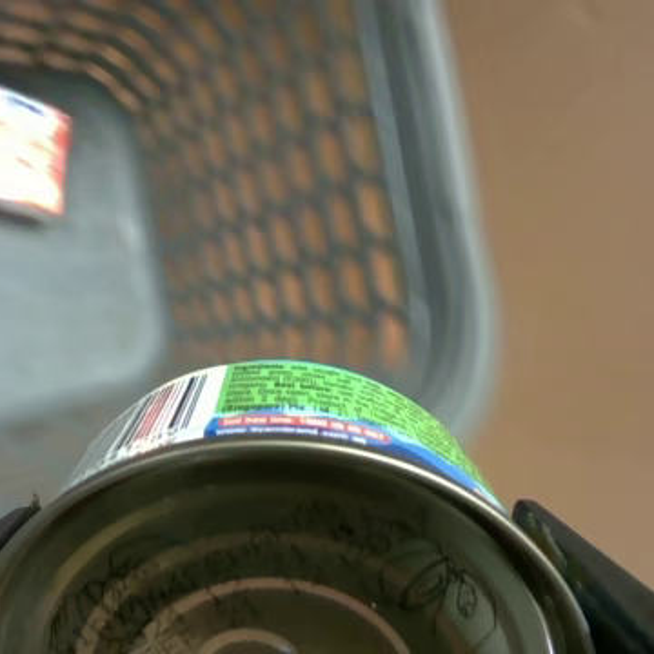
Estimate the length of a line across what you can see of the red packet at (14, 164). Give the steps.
True size ≈ 7.6 cm
Opposite edges: (9, 213), (23, 96)
Size in pixels = √((23 − 9)² + (213 − 96)²) = 118 px
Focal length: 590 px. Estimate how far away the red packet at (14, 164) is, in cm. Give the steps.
Distance = focal length × true size ÷ size in pixels = 590 × 7.6 ÷ 118 = 38.0 cm
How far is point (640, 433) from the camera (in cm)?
53.4
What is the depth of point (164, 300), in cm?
45.0
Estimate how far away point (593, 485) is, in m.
0.577
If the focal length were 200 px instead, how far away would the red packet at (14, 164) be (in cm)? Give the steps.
Distance = focal length × true size ÷ size in pixels = 200 × 7.6 ÷ 118 = 12.9 cm
